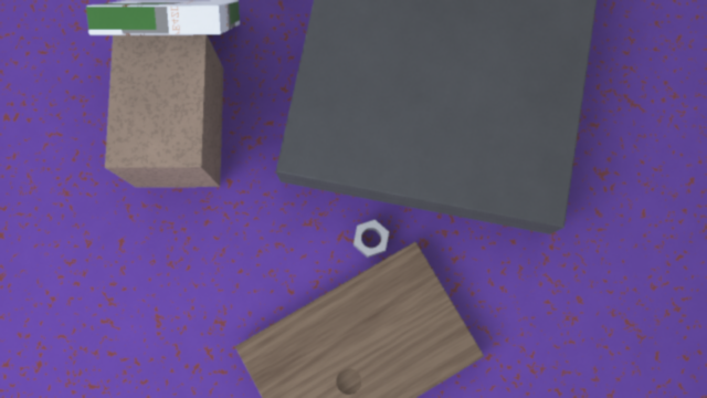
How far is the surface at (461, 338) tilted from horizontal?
Around 0 deg.
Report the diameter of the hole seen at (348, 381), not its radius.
Around 1.5 cm.
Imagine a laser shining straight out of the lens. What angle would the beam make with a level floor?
Around 80 deg.
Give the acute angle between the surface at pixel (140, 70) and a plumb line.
Around 90 deg.
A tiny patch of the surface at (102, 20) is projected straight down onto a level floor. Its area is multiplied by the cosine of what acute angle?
Around 29 deg.
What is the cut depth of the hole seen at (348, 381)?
Around 0.3 cm.
